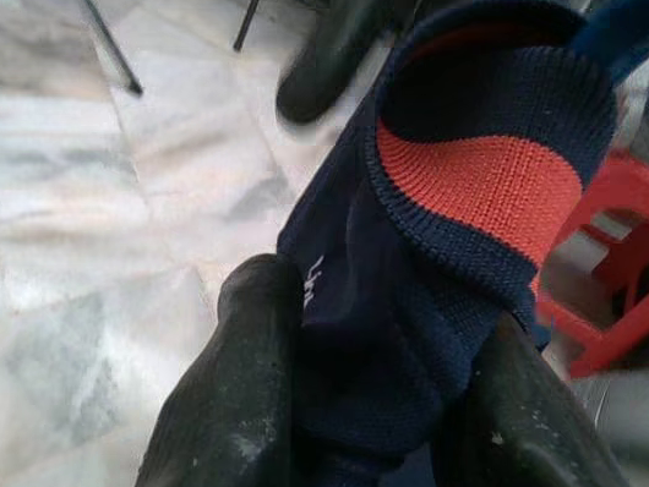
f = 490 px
Q1. please estimate depth for the spot at <206, 215>
A1. 99.6 centimeters.

Q2. please estimate depth for the spot at <431, 200>
A2. 6.3 centimeters.

Q3. please estimate depth for the spot at <153, 229>
A3. 93.9 centimeters.

Q4. please estimate depth for the spot at <85, 104>
A4. 108.2 centimeters.

Q5. please estimate depth for the spot at <169, 108>
A5. 115.3 centimeters.

Q6. please estimate depth for the spot at <161, 245>
A6. 92.3 centimeters.

